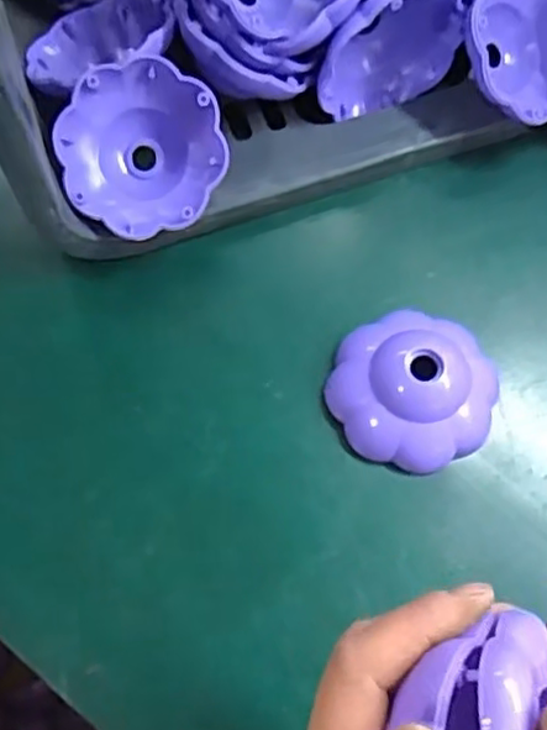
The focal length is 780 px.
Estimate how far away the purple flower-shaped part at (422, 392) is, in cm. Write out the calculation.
Endpoints: (323, 392), (499, 392)
Real size ≈ 8.9 cm
Size in the image = 499 − 323 = 176 px
Distance = focal length × real size ÷ size in the image = 780 × 8.9 ÷ 176 = 39.4 cm
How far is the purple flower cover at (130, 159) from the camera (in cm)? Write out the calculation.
Endpoints: (141, 57), (141, 241)
Real size ≈ 9.7 cm
Size in the image = 241 − 57 = 184 px
Distance = focal length × real size ÷ size in the image = 780 × 9.7 ÷ 184 = 41.1 cm
